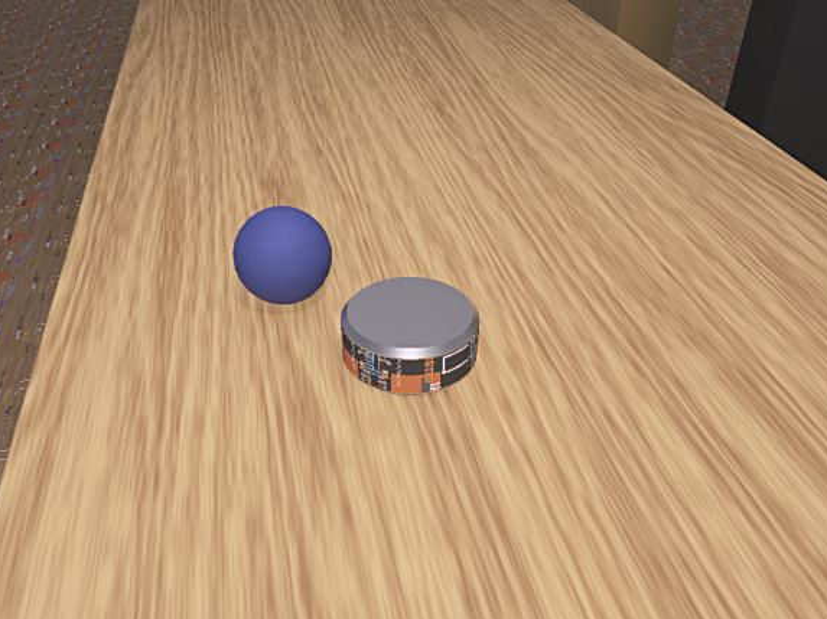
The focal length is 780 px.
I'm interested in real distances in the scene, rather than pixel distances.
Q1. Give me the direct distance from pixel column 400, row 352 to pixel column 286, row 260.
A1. Around 11 cm

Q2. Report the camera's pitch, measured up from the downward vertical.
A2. Around 56°

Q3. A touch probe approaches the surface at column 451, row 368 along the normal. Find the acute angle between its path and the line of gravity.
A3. Around 90°

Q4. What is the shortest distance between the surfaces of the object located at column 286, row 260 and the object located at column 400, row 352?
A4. Around 3 cm

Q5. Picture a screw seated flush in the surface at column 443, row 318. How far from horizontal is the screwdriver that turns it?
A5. Around 90°

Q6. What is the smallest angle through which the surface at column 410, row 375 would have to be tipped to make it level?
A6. Around 90°

